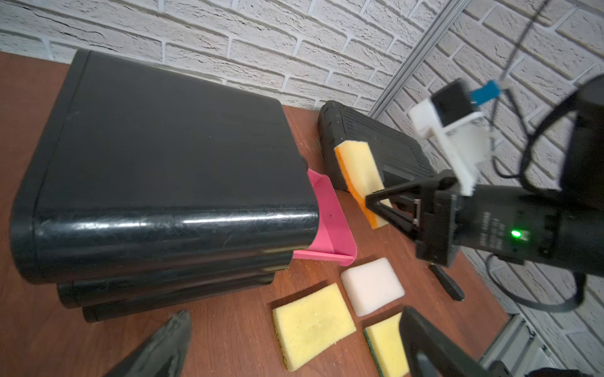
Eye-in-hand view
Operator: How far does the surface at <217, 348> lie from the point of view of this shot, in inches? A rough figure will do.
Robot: about 10 inches
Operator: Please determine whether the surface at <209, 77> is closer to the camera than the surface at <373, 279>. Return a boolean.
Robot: false
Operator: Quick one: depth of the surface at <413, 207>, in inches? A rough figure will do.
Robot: about 9 inches
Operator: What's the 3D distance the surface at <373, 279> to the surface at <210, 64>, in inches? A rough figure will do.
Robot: about 23 inches
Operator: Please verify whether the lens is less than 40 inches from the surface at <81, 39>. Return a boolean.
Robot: true
